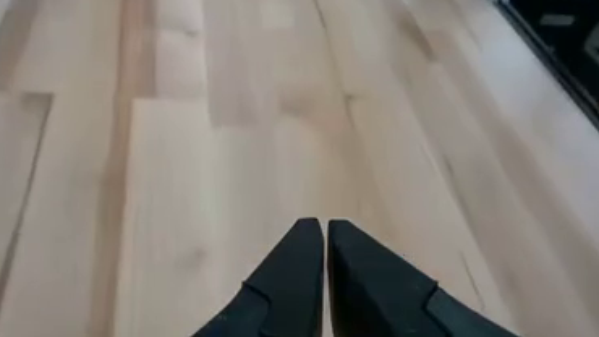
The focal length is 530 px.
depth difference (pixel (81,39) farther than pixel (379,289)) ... 254 millimeters.
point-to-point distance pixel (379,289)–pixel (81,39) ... 313 millimeters.
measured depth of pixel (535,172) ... 327 millimeters.
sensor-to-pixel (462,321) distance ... 66 millimeters.
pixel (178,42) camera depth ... 349 millimeters.
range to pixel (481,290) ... 256 millimeters.
